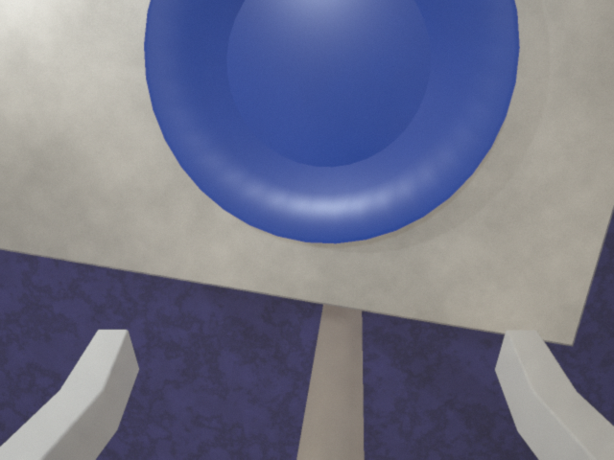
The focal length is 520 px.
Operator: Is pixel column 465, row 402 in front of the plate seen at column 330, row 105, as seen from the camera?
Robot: No
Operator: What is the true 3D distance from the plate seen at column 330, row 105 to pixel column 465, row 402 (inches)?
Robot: About 46.4 in, straight-line.
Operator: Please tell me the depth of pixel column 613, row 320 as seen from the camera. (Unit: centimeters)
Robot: It's roughly 122.3 cm from the lens.
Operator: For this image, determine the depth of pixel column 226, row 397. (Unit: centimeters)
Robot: 137.5 cm, roughly.
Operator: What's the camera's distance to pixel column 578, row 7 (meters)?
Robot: I'd say 0.300 m.
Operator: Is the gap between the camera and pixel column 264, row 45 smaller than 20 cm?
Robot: No
